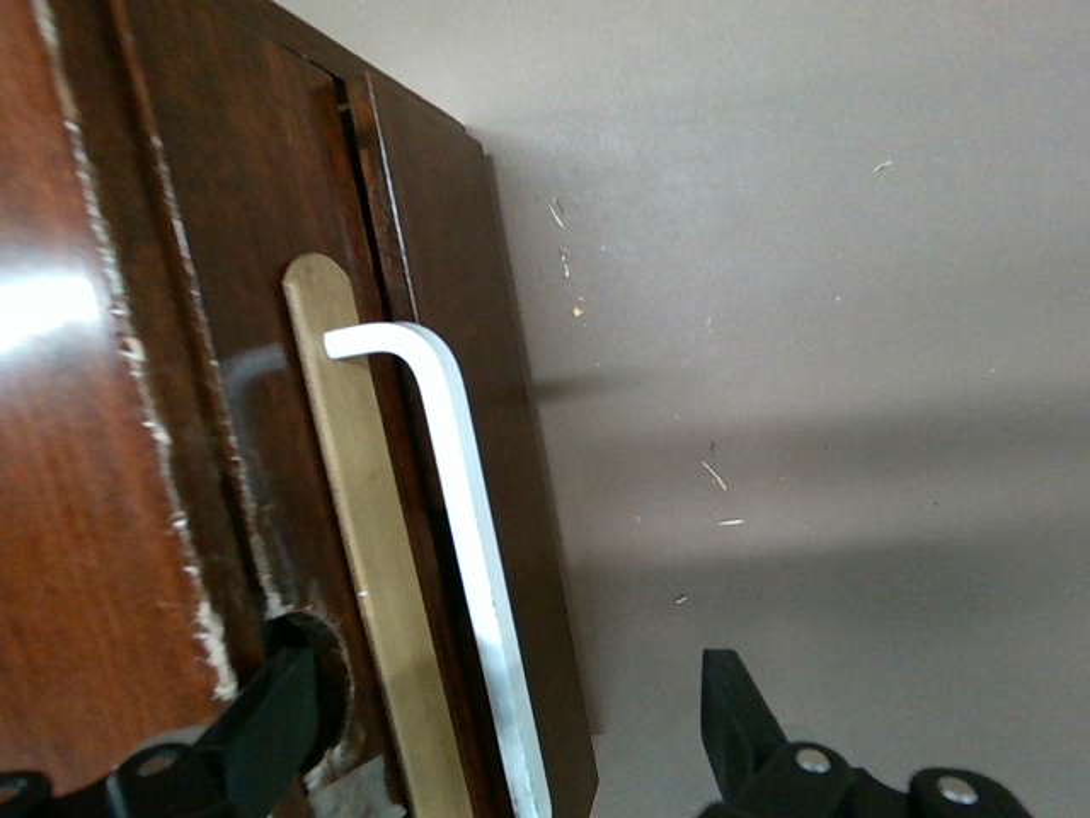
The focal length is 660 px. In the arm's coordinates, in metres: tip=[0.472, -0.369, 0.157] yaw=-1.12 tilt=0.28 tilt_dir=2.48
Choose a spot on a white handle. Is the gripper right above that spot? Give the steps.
White handle: pixel (462, 512)
Where the gripper would land: (525, 635)
Offset right in the image ≈ -0.015 m
Offset up in the image ≈ 0.036 m
Image right, in the arm's axes = (cos(yaw), sin(yaw)) = (cos(-1.12), sin(-1.12)) = (0.436, -0.900)
Image up, in the arm's axes = (-sin(yaw), cos(yaw)) = (0.900, 0.436)
Move = offset right * image right + offset up * image up = -0.015 * (0.436, -0.900) + 0.036 * (0.900, 0.436) = (0.026, 0.029) m
Goal = tip + move = (0.472, -0.369) + (0.026, 0.029) = (0.498, -0.340) m
Length of the move = sqrt(0.026^2 + 0.029^2) = 0.039 m
Lined up (within 0.02 m)? 0.039 >= 0.02, so no
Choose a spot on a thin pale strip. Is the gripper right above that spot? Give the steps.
Thin pale strip: pixel (360, 563)
Where the gripper would land: (525, 635)
Offset right in the image ≈ -0.040 m
Offset up in the image ≈ 0.024 m
Image right, in the arm's axes = (cos(yaw), sin(yaw)) = (cos(-1.12), sin(-1.12)) = (0.436, -0.900)
Image up, in the arm's axes = (-sin(yaw), cos(yaw)) = (0.900, 0.436)
Move = offset right * image right + offset up * image up = -0.040 * (0.436, -0.900) + 0.024 * (0.900, 0.436) = (0.004, 0.046) m
Goal = tip + move = (0.472, -0.369) + (0.004, 0.046) = (0.476, -0.323) m
Length of the move = sqrt(0.004^2 + 0.046^2) = 0.046 m
Lined up (within 0.02 m)? 0.046 >= 0.02, so no
